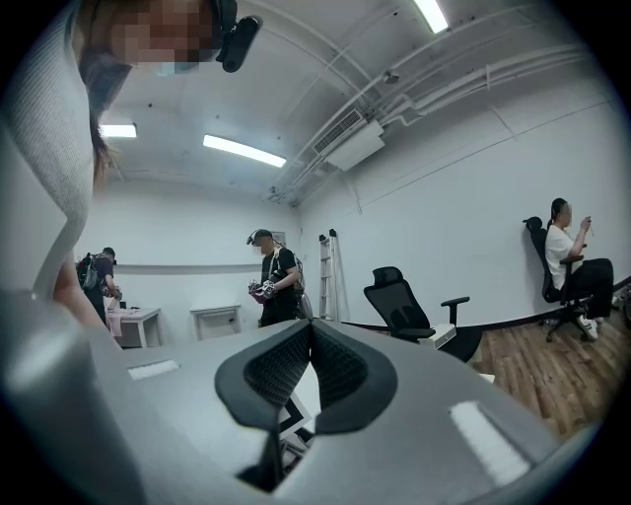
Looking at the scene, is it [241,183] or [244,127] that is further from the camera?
[241,183]

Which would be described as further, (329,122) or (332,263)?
(332,263)

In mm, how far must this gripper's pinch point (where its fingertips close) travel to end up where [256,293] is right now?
1188

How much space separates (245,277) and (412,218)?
281.9 cm

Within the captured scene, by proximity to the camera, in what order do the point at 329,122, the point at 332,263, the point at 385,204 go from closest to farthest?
the point at 329,122 → the point at 385,204 → the point at 332,263

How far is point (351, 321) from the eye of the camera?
232.0 centimetres

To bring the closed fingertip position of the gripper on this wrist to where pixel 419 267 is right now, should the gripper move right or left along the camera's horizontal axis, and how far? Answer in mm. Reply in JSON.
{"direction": "right", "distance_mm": 1334}

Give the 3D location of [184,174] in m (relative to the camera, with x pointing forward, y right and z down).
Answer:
(2.042, -2.321, -1.327)

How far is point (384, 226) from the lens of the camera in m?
2.022

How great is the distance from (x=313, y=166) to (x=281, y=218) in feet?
4.471

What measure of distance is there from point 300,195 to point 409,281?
2.810 m

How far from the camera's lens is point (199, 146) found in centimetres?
173.2

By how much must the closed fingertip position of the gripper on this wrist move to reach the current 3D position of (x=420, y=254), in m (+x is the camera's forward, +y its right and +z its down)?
(1.516, 1.340, 0.041)

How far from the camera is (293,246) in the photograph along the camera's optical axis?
3363 mm

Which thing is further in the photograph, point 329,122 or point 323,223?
point 323,223

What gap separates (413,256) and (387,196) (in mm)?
918

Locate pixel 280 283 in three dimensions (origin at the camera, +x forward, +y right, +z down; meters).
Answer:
(1.173, -0.265, 0.293)

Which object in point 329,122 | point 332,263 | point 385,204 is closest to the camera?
point 329,122

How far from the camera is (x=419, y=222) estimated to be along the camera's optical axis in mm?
1635

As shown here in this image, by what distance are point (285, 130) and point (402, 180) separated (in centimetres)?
189.4

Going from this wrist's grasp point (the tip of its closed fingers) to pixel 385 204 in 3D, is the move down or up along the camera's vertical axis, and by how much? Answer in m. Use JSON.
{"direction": "up", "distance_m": 0.672}

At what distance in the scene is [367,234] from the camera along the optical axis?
222.9cm

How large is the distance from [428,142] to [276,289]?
2.519m

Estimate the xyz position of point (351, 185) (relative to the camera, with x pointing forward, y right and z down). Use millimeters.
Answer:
(2452, 667, -1073)

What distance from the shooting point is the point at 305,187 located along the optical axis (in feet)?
10.553

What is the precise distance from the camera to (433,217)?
150.3 centimetres

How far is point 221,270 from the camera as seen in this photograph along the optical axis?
7.624 feet
